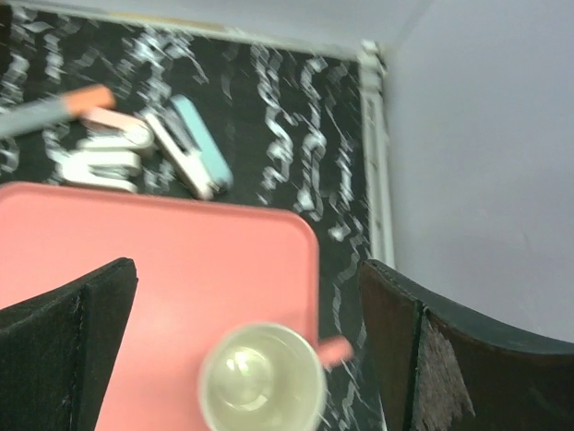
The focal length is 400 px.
For alignment with the pink tray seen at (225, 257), the direction of travel is left.
Taken left-right from the claw, the orange-tipped marker is located 0.209 meters left.
Ignoring sideways offset, the pink tray is ahead of the fingertips along the tool axis by 0.136 meters.
In the gripper's forward direction, the gap from the tips to the orange-tipped marker measures 0.242 meters.
